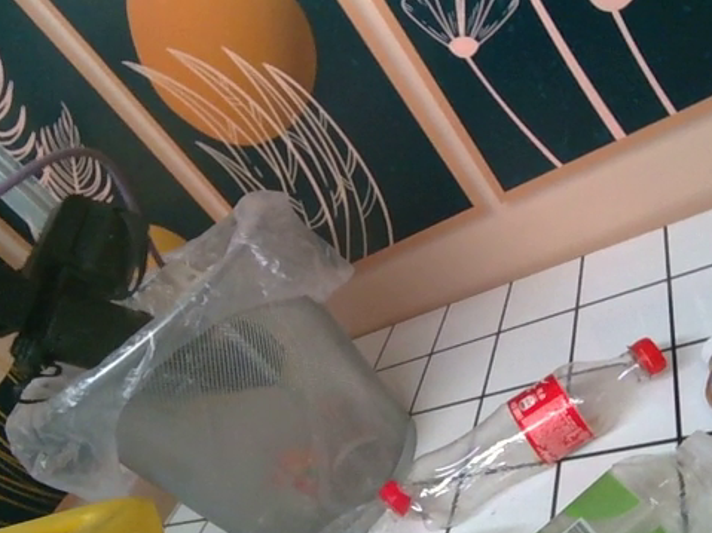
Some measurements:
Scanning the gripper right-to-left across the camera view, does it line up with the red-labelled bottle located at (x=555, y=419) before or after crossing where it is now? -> before
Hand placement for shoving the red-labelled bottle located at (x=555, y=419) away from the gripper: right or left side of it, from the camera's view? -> left
